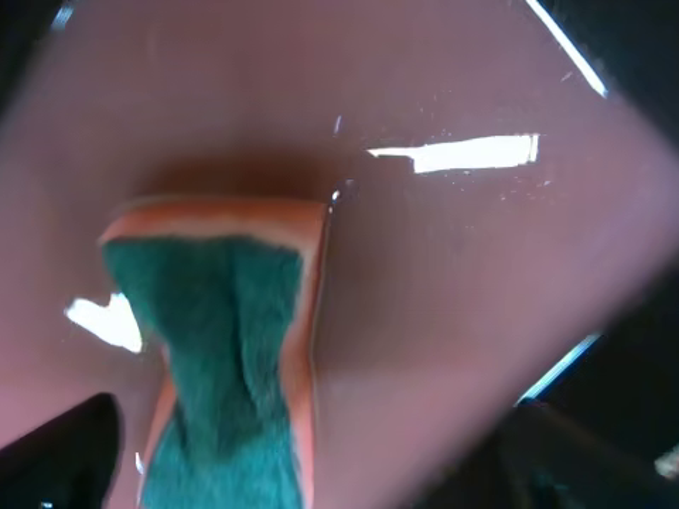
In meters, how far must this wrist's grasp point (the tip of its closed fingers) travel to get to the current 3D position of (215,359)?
0.03

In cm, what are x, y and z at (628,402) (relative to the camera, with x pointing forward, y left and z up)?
(13.2, -8.1, -4.2)

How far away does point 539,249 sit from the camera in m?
0.14

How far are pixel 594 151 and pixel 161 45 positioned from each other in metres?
0.12

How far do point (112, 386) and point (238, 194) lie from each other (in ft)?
0.25

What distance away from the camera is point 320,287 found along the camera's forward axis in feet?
0.45

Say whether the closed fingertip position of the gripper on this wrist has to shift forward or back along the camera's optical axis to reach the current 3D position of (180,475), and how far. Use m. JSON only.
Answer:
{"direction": "forward", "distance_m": 0.025}

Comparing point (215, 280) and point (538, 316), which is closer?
point (215, 280)

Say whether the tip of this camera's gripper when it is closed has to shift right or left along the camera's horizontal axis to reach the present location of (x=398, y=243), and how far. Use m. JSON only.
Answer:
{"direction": "right", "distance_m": 0.023}

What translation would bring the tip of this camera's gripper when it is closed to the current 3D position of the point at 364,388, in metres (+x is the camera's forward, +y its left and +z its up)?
(0.056, -0.014, -0.010)

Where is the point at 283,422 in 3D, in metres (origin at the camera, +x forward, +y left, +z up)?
(0.117, 0.014, -0.043)

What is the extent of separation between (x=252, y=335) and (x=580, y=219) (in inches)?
3.87

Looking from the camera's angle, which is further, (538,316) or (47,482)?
(538,316)

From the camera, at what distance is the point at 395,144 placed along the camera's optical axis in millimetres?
123

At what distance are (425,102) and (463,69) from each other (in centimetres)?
1.2

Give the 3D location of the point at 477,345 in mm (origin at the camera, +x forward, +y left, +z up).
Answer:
(148, -44, -29)

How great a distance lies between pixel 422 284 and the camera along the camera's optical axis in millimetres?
139

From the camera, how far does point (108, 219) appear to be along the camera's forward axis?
0.12 m

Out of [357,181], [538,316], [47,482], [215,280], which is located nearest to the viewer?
[47,482]

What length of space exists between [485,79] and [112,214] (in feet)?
0.34

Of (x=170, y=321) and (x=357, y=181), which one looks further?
(x=357, y=181)

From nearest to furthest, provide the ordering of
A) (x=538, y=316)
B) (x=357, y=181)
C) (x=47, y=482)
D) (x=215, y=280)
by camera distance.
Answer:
(x=47, y=482) < (x=215, y=280) < (x=357, y=181) < (x=538, y=316)

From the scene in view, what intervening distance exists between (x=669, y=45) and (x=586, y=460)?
89 mm

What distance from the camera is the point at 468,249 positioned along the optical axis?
136 millimetres

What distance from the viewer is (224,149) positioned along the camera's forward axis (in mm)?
119

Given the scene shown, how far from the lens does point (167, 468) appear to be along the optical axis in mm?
121

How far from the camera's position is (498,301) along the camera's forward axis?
14.3 centimetres
